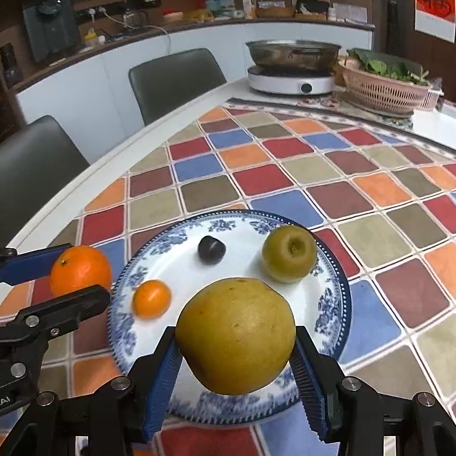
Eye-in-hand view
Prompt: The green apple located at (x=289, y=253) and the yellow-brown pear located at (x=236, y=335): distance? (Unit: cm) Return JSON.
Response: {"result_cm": 12.5}

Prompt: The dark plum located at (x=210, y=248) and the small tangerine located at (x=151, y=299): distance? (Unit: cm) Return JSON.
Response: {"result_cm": 7.3}

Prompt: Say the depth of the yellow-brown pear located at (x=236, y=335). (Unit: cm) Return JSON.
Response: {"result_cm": 10.0}

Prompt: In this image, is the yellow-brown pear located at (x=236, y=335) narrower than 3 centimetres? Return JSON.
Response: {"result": false}

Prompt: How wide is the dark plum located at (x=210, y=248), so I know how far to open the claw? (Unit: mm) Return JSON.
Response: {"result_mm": 27}

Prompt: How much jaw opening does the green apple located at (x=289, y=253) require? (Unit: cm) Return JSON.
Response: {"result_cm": 4.6}

